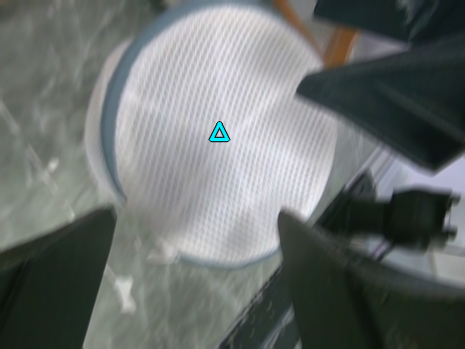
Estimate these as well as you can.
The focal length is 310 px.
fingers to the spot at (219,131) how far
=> Roughly 6.5 cm.
